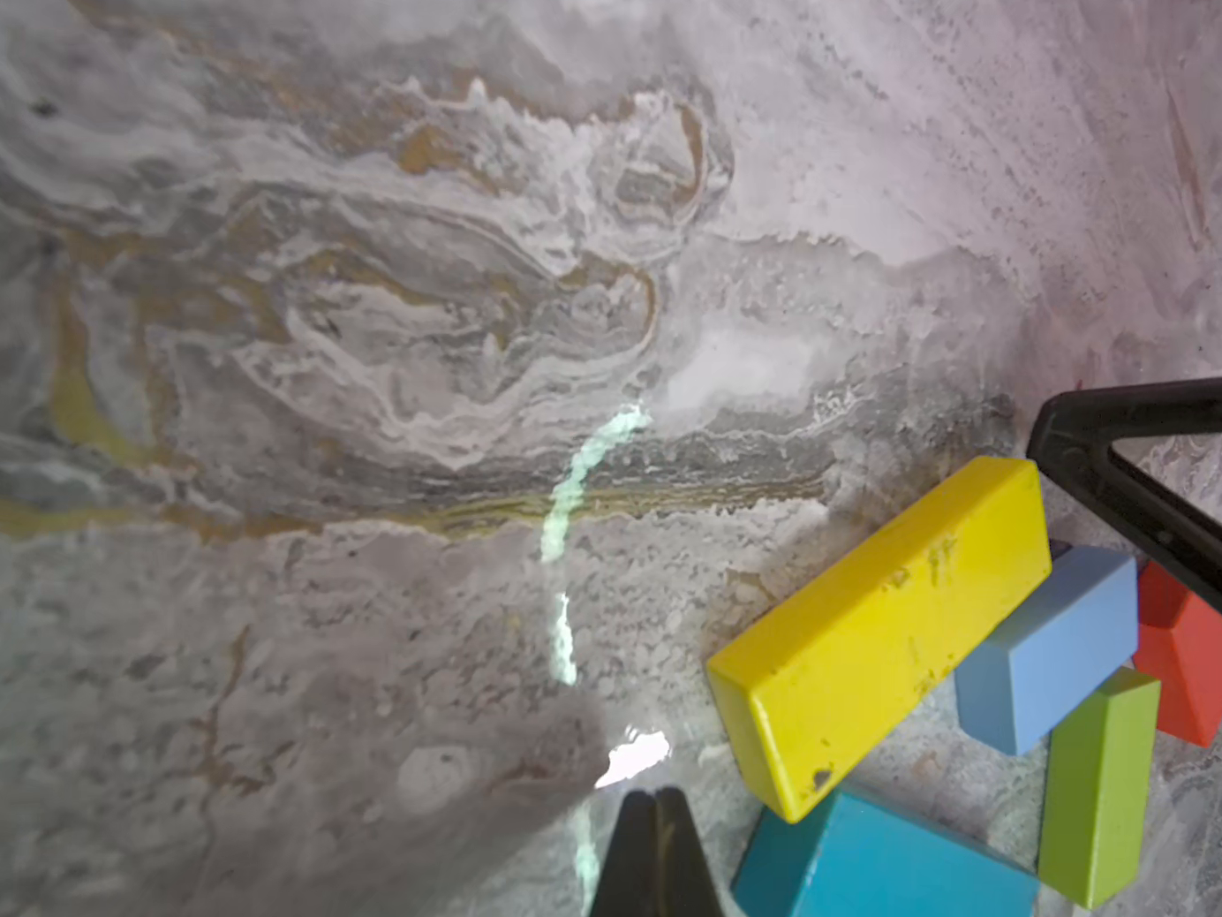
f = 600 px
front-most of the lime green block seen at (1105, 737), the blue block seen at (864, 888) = blue block
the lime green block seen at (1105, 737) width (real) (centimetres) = 3.3
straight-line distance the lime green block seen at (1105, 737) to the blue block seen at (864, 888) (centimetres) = 10.0
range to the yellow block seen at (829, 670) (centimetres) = 10.8
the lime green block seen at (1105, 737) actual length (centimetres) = 6.4
